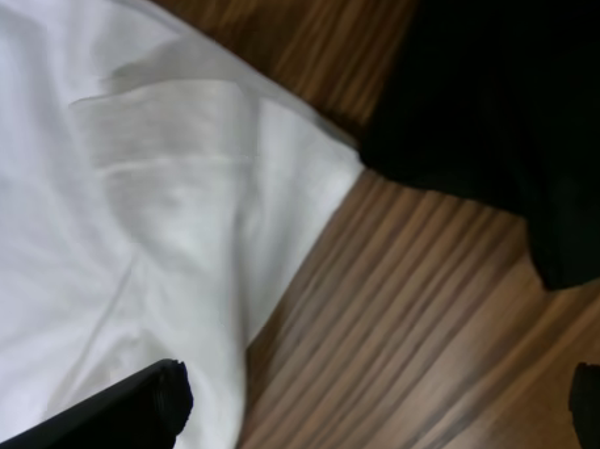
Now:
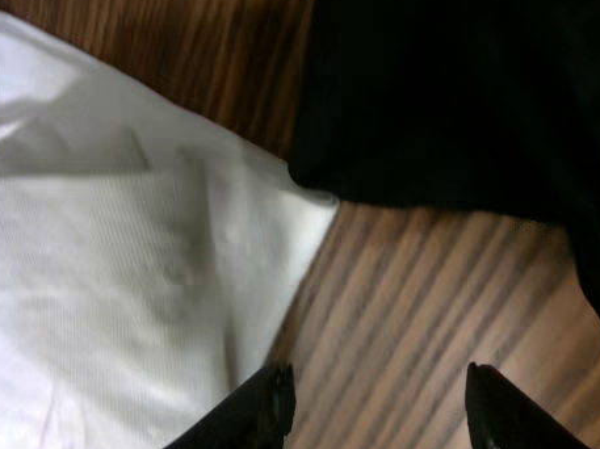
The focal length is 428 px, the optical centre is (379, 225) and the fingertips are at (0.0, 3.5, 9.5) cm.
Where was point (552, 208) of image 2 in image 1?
[517, 202]
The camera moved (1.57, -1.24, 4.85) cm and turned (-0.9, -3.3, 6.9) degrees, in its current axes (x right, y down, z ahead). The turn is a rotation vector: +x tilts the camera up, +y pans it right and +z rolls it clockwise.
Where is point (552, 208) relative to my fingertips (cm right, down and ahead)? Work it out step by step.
Match in image 1: (517, 202)
Lens distortion: small
With the camera's turn undone = (517, 202) rotated by (0.9, 3.3, -6.9) degrees = (541, 176)
Shift in y = 176 − 208 = -32 px
Pixels from centre = 176 − 225 = -49 px
Depth = (focal length × move down − pixels from centre × move ahead) ÷ shift = (428 × (-1.24) − (-49) × 4.85) ÷ (-32) = (-530.72 − (-237.65)) ÷ (-32) = -293.07 ÷ (-32) = 9.2 cm
Right of the camera = (x − centre x) × depth ÷ focal length = (552 − 379) × 9.2 ÷ 428 = 3.7 cm
Down from the camera = (y − centre y) × depth ÷ focal length = (208 − 225) × 9.2 ÷ 428 = -0.4 cm
Offset = (right, down, depth) − fingertips = (3.7, -0.4, 9.2) − (0.0, 3.5, 9.5) = (3.7, -3.9, -0.3) cm
Would the fingertips close on that exact spot? no
